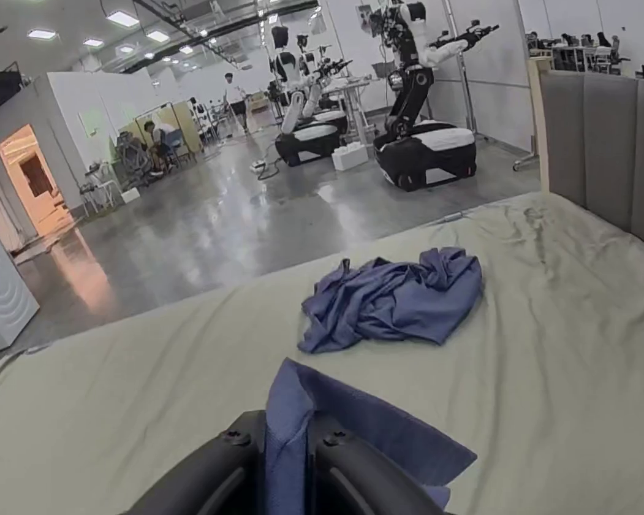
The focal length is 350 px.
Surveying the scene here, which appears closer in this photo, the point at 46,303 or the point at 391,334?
the point at 391,334

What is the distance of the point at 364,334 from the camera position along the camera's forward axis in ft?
1.961

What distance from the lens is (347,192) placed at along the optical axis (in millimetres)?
2682

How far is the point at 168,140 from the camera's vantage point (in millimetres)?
6025

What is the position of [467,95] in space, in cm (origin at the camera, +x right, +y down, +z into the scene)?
(139.0, -150.2, 289.6)

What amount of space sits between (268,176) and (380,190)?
1701 mm

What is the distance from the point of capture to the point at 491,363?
480 millimetres

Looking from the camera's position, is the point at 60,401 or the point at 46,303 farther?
the point at 46,303

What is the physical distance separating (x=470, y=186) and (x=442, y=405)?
207.6 cm

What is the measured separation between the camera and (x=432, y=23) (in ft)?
9.452

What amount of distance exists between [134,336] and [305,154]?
3.287 metres

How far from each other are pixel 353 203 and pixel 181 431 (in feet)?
7.015

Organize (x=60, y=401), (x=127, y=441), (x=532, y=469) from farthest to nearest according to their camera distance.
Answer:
1. (x=60, y=401)
2. (x=127, y=441)
3. (x=532, y=469)

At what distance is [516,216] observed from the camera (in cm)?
82.6

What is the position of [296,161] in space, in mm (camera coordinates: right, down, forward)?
(-269, -1083, 3839)

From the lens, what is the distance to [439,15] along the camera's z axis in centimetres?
269.7

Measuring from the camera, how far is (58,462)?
455 mm

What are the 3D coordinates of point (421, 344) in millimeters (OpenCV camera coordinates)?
(168, 143, 558)

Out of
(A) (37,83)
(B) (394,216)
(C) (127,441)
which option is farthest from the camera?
(A) (37,83)

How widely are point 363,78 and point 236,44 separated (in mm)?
4522

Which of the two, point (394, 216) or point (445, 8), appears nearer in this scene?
point (394, 216)

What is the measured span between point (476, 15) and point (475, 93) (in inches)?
29.57

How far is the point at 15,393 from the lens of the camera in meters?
0.667
